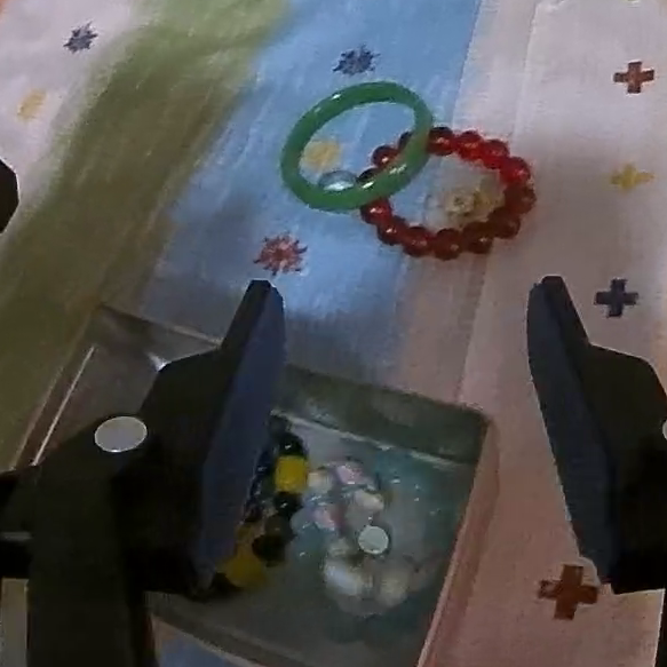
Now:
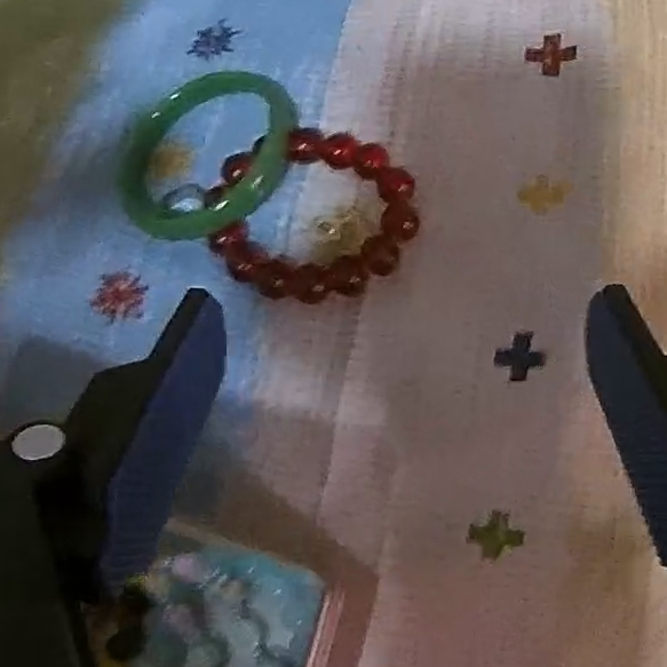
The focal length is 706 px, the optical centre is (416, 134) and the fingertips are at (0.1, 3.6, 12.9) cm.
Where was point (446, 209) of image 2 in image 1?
[555, 188]
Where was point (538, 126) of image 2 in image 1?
[625, 129]
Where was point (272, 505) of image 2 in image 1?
[414, 419]
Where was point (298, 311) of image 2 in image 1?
[435, 266]
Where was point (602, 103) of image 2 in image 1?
out of view
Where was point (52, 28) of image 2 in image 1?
[207, 45]
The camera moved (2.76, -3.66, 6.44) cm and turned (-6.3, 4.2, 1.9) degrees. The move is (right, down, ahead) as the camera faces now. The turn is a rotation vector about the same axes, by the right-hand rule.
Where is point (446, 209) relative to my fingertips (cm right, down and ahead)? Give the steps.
Match in image 1: (555, 188)
Lens distortion: small
Without the rotation = (555, 188) rotated by (6.3, -4.2, -1.9) degrees = (502, 106)
Shift in y = 106 - 209 = -103 px
Pixels from centre = 106 - 134 = -28 px
Depth = (focal length · move down - pixels from centre · move ahead) / shift = (706 · (-3.66) - (-28) · 6.44) / (-103) = (-2583.96 - (-180.32)) / (-103) = -2403.64 / (-103) = 23.3 cm
Right of the camera = (x - centre x) · depth / focal length = (446 - 416) · 23.3 / 706 = 1.0 cm
Down from the camera = (y - centre y) · depth / focal length = (209 - 134) · 23.3 / 706 = 2.5 cm
From the fingertips = (right, down, depth) - fingertips = (1.0, 2.5, 23.3) - (0.1, 3.6, 12.9) = (0.9, -1.1, 10.4) cm
Would the fingertips close on that exact spot? no
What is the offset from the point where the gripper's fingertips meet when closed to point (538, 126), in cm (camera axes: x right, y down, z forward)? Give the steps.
Match in image 1: (625, 129)
Lens distortion: small
Without the rotation = (625, 129) rotated by (6.3, -4.2, -1.9) degrees = (570, 46)
Shift in y = 46 - 126 = -80 px
Pixels from centre = 46 - 134 = -88 px
Depth = (focal length · move down - pixels from centre · move ahead) / shift = (706 · (-3.66) - (-88) · 6.44) / (-80) = (-2583.96 - (-566.72)) / (-80) = -2017.24 / (-80) = 25.2 cm
Right of the camera = (x - centre x) · depth / focal length = (538 - 416) · 25.2 / 706 = 4.4 cm
Down from the camera = (y - centre y) · depth / focal length = (126 - 134) · 25.2 / 706 = -0.3 cm
From the fingertips = (right, down, depth) - fingertips = (4.4, -0.3, 25.2) - (0.1, 3.6, 12.9) = (4.3, -3.9, 12.3) cm
Would the fingertips close on that exact spot? no
